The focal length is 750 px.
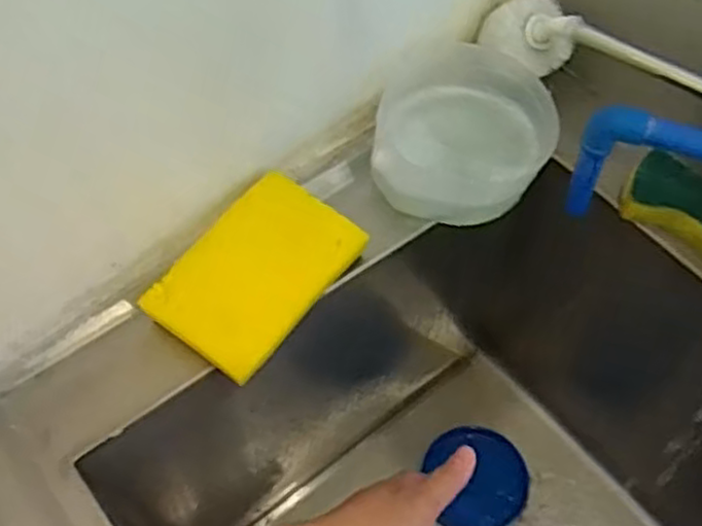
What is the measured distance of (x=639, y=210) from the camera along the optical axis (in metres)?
0.618

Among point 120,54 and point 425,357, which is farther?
point 425,357

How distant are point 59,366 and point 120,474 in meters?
0.129

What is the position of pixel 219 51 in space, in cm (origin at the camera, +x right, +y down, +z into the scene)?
(-8.8, -14.3, 51.9)

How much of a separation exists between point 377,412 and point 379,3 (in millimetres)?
525

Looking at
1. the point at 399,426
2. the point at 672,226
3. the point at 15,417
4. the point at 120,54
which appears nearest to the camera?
the point at 120,54

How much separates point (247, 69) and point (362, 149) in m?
0.145

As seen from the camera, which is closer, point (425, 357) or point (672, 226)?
point (672, 226)

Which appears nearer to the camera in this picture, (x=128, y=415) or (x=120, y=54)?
(x=120, y=54)

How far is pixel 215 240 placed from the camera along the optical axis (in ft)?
1.859

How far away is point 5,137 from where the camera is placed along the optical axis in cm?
43.7

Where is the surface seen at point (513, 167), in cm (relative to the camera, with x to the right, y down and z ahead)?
(13.5, -7.9, 61.3)

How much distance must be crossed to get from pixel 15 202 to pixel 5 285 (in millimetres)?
65

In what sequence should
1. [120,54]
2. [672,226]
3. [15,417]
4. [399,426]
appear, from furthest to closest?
[399,426] → [672,226] → [15,417] → [120,54]

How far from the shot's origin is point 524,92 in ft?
2.063

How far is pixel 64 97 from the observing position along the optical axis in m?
0.458

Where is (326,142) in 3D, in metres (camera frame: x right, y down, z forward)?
(-0.019, -0.101, 0.637)

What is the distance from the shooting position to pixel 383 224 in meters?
0.625

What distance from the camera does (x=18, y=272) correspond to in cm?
50.3

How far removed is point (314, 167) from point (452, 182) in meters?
0.120

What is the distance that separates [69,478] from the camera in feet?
1.644

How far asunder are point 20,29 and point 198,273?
203mm

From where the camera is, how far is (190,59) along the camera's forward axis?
0.509 meters
